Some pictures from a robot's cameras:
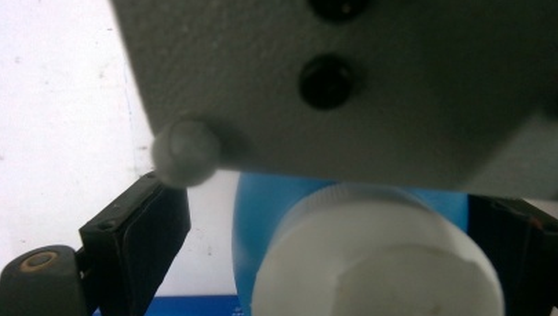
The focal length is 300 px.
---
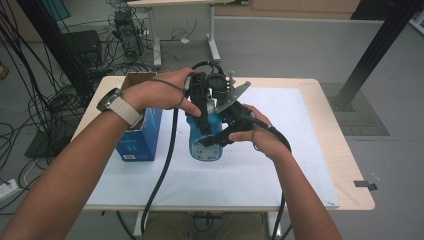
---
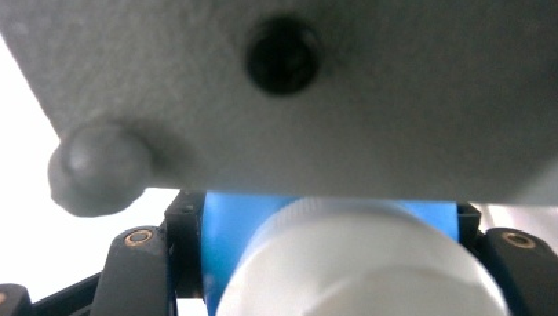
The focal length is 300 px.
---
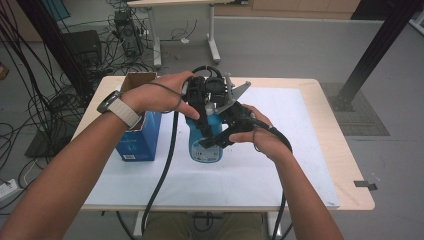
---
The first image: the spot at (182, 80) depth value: 5.4 centimeters.
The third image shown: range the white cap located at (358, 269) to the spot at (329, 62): 3.5 centimeters.
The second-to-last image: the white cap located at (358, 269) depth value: 5.2 centimeters.
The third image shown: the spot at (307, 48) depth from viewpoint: 4.2 centimeters.
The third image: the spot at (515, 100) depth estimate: 4.5 centimeters.
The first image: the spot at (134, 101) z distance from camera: 31.8 centimeters.
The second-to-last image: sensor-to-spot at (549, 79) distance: 4.4 centimeters.
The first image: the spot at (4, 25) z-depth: 30.8 centimeters.
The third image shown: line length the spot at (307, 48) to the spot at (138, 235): 7.1 centimeters.
